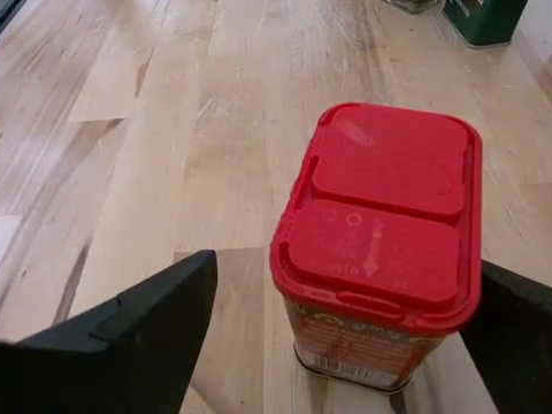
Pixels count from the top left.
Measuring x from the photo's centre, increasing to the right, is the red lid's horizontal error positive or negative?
Positive.
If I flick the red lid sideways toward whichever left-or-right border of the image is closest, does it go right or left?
Right.
